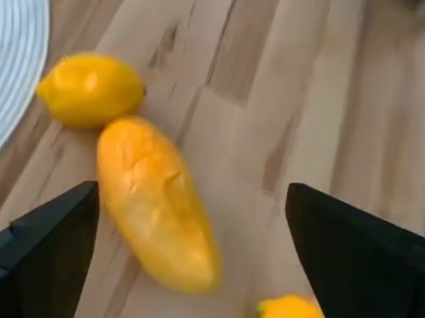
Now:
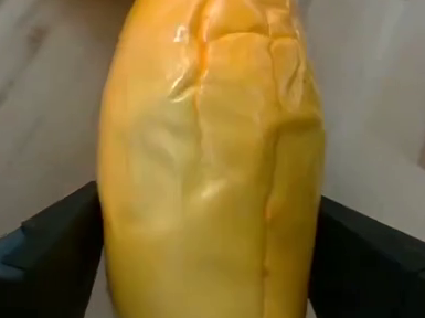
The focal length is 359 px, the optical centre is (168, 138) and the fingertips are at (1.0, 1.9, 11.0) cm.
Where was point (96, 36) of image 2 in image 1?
[85, 150]
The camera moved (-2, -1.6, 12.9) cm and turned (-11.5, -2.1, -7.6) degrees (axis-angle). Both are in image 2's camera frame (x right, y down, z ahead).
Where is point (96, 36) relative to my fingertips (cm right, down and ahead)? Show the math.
Match in image 1: (85, 150)
Lens distortion: small
Corrected for the turn = (85, 150) rotated by (11.5, 2.1, 7.6) degrees = (101, 67)
Shift in y = 67 - 36 = 31 px
Pixels from centre = 67 - 138 = -71 px
Depth = (focal length · move down - pixels from centre · move ahead) / shift = (359 · (-1.6) - (-71) · 12.9) / 31 = (-574.4 - (-915.9)) / 31 = 341.5 / 31 = 11.0 cm
Right of the camera = (x - centre x) · depth / focal length = (96 - 168) · 11.0 / 359 = -2.2 cm
Down from the camera = (y - centre y) · depth / focal length = (36 - 138) · 11.0 / 359 = -3.1 cm
From the fingertips = (right, down, depth) - fingertips = (-2.2, -3.1, 11.0) - (1.0, 1.9, 11.0) = (-3.2, -5.0, 0.0) cm
Between the fingers? no
